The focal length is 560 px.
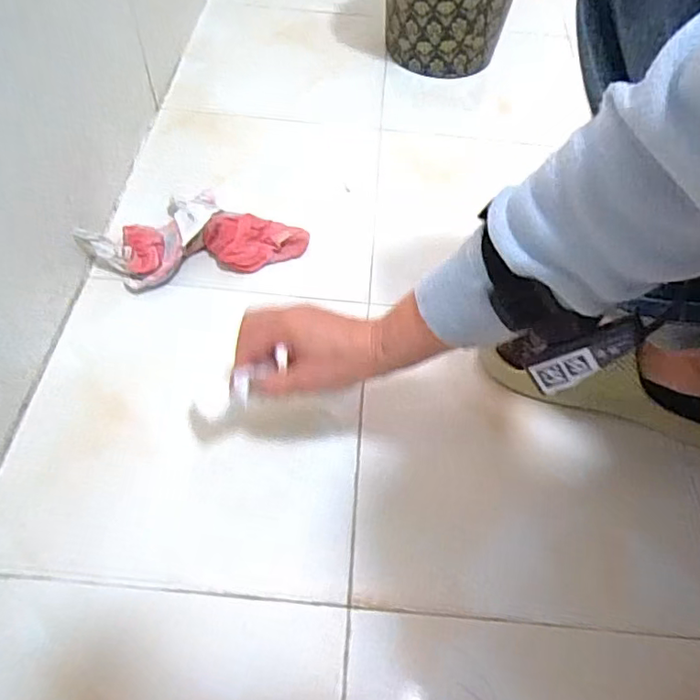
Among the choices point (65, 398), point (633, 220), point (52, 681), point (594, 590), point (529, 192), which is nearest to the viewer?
point (633, 220)

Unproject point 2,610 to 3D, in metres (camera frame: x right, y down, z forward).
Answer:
(-0.255, 0.191, 0.410)

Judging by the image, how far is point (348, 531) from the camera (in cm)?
46.7

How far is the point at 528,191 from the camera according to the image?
0.983ft

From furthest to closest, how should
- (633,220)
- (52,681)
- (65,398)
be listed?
(65,398) > (52,681) > (633,220)

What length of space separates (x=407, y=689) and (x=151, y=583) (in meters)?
0.20

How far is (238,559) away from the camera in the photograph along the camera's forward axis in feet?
1.46

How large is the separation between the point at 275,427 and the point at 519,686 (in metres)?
0.28

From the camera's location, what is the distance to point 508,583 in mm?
452

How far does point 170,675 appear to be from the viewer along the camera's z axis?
398 mm

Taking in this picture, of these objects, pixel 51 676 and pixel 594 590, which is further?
pixel 594 590

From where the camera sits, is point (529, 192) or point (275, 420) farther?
point (275, 420)

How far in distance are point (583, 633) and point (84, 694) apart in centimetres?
36.3

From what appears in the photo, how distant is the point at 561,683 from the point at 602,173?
0.35 meters

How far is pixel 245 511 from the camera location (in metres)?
0.47

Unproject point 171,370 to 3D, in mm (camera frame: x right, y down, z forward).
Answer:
(-171, 20, 538)

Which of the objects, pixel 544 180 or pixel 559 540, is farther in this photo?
pixel 559 540

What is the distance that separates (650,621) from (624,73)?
0.39 metres

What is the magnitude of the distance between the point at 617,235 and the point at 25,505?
47.1 centimetres

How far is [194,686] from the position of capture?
39.6 centimetres

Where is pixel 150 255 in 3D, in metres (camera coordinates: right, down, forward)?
(-0.207, -0.099, 0.583)

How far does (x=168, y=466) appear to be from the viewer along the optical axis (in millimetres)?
482

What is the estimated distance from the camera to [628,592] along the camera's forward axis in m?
0.45
